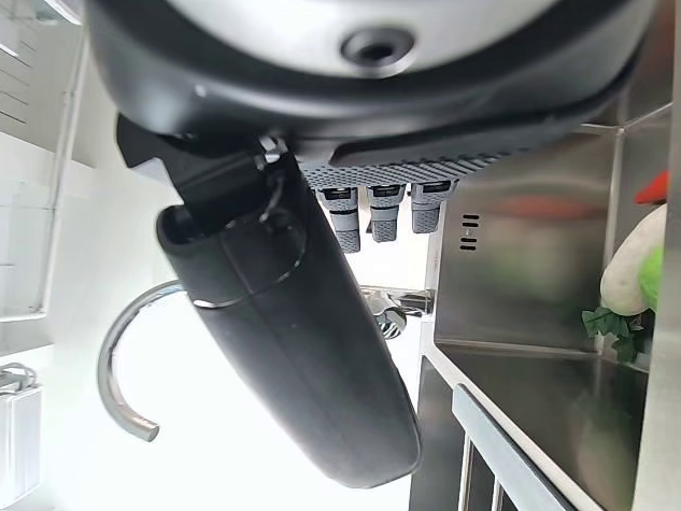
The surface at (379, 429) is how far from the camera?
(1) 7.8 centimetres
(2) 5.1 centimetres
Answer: 1
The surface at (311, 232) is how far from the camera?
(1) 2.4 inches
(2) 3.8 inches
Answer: 1
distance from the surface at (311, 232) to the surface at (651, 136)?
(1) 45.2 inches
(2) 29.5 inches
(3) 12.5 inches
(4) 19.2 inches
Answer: 4
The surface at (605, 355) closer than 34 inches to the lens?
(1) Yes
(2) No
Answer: 1
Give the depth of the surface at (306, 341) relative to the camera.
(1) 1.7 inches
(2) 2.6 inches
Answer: 2
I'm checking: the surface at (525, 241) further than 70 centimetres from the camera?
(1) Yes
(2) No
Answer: 2
